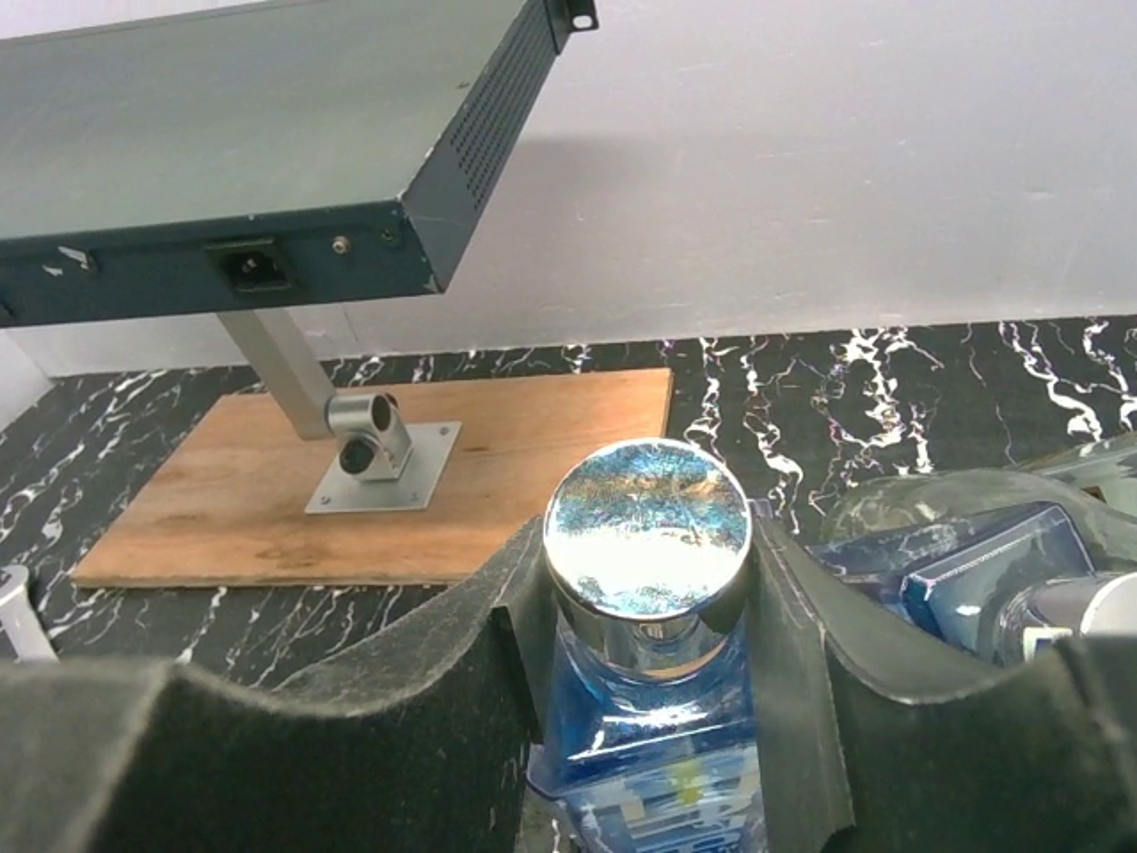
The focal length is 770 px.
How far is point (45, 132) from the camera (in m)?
0.380
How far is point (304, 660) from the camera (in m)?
0.497
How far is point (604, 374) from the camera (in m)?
0.671
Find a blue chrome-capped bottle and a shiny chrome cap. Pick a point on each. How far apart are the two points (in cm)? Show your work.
Blue chrome-capped bottle: at (644, 759), depth ≈ 14.2 cm
Shiny chrome cap: at (649, 519), depth ≈ 12.3 cm
Offset across the image ≈ 4.7 cm
Depth offset = 14.2 - 12.3 = 1.9 cm
Total distance = sqrt(offset across the image^2 + depth offset^2) = sqrt(4.7^2 + 1.9^2) = 5.1 cm
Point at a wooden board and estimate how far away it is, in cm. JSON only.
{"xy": [215, 528], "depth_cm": 59.1}
